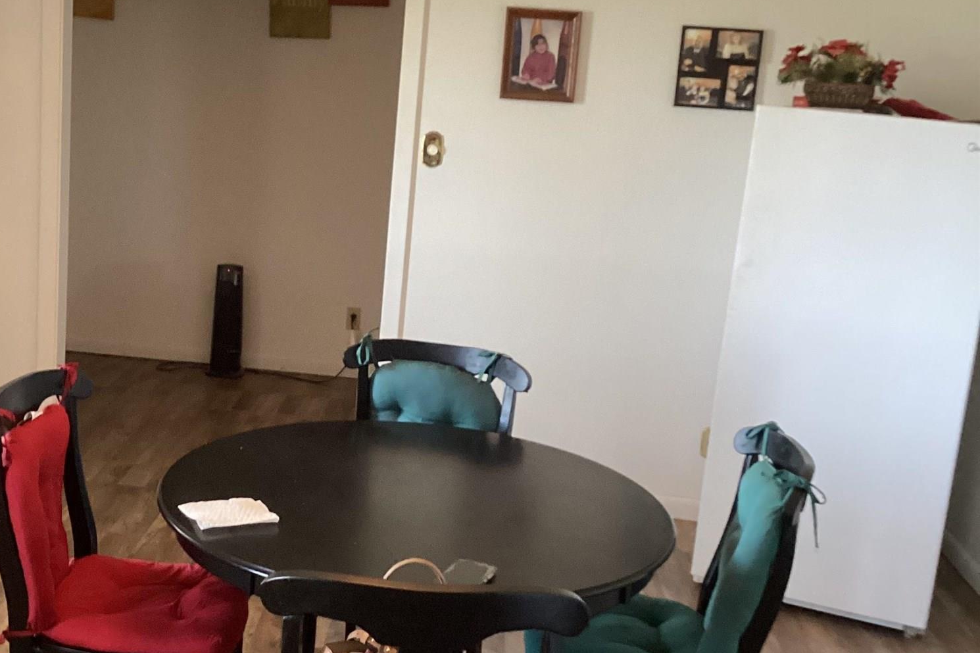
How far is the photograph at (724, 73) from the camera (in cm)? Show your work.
Opposite edges: (677, 68), (759, 68)
Real span ≈ 28.4 cm
Span in the image = 759 - 677 = 82 px
Focal length ≈ 1360 px
Distance = focal length * real span / span in the image = 1360 * 28.4 / 82 = 471.0 cm
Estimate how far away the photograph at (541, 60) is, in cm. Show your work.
Opposite edges: (545, 9), (537, 100)
Real span ≈ 32.2 cm
Span in the image = sqrt((545 - 537)^2 + (100 - 9)^2) = 91 px
Distance = focal length * real span / span in the image = 1360 * 32.2 / 91 = 481.2 cm
